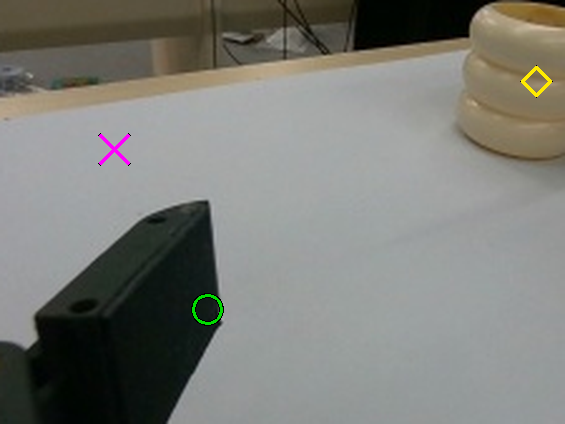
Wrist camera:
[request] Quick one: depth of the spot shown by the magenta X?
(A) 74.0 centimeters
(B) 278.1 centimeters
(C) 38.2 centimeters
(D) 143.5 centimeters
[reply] C
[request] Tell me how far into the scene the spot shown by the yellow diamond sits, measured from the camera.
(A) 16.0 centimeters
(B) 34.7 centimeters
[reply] B
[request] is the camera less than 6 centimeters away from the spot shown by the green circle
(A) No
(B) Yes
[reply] A
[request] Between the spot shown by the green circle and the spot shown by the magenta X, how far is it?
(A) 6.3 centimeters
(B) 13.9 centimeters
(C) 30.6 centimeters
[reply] C
